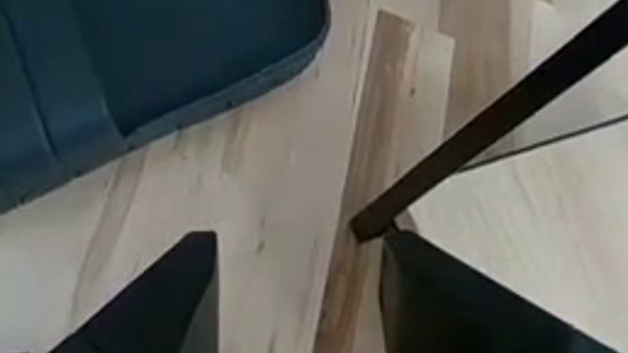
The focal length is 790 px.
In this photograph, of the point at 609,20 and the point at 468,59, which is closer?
the point at 609,20

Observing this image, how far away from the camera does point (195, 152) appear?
338mm

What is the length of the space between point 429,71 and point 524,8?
0.081 m

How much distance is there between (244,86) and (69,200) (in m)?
0.086

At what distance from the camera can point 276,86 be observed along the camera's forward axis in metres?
0.352

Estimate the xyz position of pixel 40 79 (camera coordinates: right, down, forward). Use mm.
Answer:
(-94, -33, 262)

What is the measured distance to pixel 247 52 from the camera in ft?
1.082

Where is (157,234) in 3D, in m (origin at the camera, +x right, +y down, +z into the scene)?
(-0.064, 0.024, 0.318)

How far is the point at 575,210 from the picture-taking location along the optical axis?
337mm

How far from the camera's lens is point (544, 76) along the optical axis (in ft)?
0.766

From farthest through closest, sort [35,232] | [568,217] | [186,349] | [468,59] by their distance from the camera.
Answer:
[468,59]
[568,217]
[35,232]
[186,349]

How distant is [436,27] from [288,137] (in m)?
0.111

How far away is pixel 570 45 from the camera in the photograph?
222 millimetres

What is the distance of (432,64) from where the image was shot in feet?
1.321

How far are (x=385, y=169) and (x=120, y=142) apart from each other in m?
0.133

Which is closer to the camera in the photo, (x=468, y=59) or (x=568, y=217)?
(x=568, y=217)

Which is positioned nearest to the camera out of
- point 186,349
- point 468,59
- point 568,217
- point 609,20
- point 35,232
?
point 186,349

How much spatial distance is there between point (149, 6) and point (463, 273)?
25.4 cm

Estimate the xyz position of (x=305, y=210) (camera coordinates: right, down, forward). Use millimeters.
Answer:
(-5, 14, 347)

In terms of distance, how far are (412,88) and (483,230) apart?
0.327ft

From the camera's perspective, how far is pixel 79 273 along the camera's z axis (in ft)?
0.987

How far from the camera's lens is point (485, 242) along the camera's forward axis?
316 millimetres

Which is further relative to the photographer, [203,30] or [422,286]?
[203,30]
